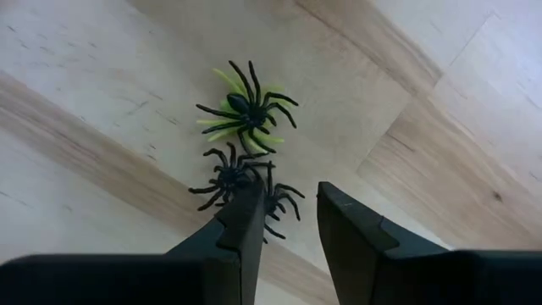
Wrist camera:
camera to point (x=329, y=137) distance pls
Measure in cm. 11.2 cm
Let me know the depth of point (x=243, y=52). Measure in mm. 101 mm
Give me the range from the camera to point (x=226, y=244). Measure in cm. 6.1 cm
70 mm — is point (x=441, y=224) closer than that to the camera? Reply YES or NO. NO
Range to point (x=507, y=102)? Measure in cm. 12.0 cm
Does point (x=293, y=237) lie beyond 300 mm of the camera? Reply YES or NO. NO
